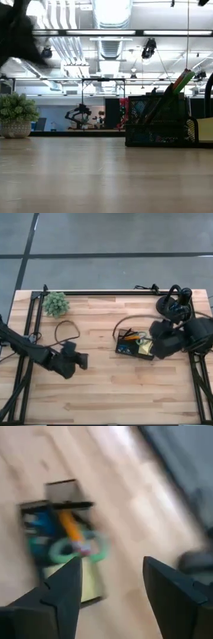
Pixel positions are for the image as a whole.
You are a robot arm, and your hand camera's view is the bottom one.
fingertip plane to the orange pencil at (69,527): 17.3cm.
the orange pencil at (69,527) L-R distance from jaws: Left by 5.6cm.
